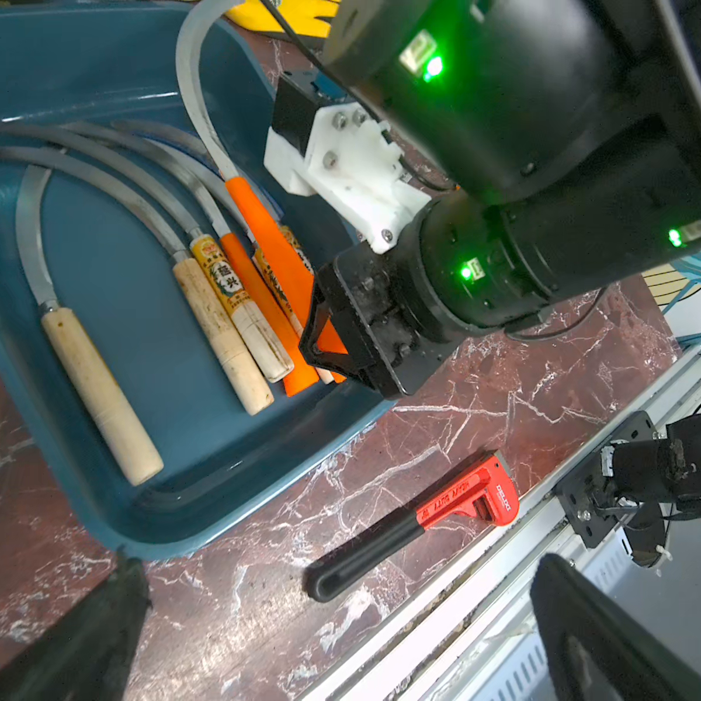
the labelled wooden handle at 126,436 from gripper fingertips	222 mm
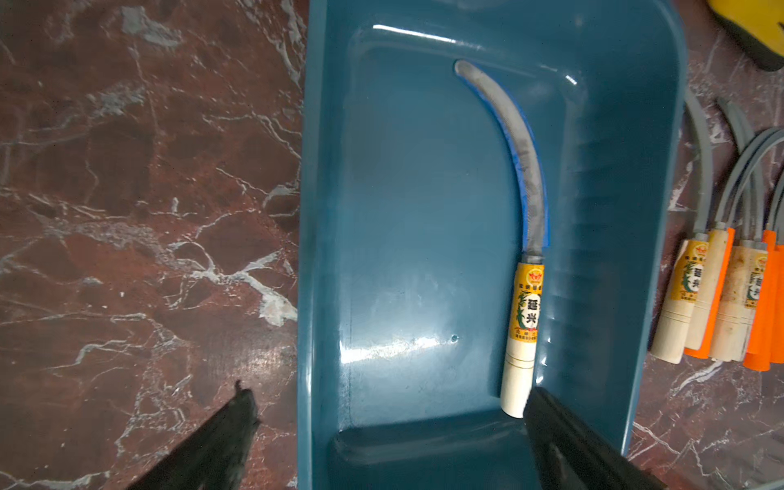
the dark teal tray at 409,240 from gripper fingertips	135 mm
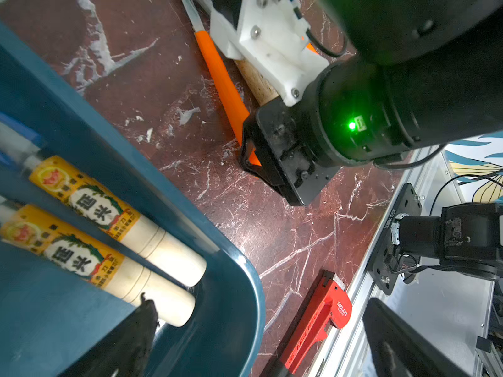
the dark teal tray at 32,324 from gripper fingertips	153 mm
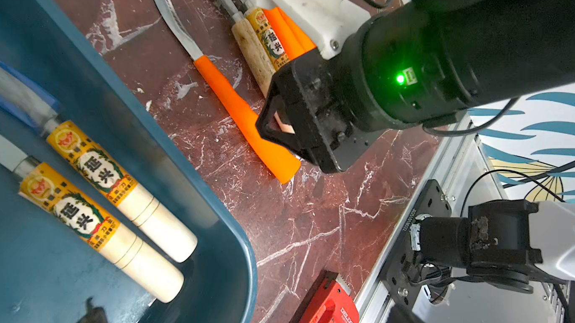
the orange handle at 283,164 from gripper fingertips	208 mm
